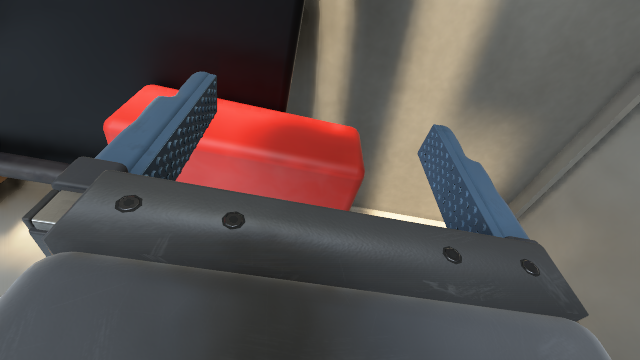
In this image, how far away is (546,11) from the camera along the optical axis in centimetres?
118.0

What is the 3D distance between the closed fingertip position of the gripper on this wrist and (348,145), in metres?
0.323

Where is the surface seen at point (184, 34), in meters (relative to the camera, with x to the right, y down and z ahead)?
(-0.205, -0.220, 0.431)

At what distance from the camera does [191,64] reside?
46.1 centimetres

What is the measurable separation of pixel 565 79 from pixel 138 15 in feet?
5.718

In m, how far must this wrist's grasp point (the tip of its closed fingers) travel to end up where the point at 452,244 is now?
0.098

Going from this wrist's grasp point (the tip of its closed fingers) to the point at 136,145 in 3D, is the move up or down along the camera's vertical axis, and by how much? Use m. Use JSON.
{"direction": "down", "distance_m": 0.022}

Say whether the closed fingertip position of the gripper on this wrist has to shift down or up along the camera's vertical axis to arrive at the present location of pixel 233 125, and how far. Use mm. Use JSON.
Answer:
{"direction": "up", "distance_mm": 51}

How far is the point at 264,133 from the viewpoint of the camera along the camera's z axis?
439mm

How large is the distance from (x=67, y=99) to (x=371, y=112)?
1.246m

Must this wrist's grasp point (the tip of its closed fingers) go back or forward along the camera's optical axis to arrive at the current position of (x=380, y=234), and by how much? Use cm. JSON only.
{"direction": "back", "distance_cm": 8.3}

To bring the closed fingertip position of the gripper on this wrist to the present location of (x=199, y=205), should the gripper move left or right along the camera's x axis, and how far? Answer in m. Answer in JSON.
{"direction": "left", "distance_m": 0.029}

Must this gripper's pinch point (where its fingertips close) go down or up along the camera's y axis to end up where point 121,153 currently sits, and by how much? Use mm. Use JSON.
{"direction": "down", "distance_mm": 25}

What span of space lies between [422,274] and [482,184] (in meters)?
0.073

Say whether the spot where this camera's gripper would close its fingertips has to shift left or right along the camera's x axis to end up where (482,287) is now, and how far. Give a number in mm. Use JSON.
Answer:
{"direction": "right", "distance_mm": 32}

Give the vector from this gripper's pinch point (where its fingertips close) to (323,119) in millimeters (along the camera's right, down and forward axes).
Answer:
(16, -293, 1384)

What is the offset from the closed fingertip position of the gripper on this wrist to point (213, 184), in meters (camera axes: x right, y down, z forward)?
(-0.169, 0.040, 0.295)

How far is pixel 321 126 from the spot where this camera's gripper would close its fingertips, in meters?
0.349

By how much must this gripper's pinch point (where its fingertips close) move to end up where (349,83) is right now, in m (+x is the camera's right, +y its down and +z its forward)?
(0.142, -0.441, 1.250)

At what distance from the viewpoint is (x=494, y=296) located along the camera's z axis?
61 mm
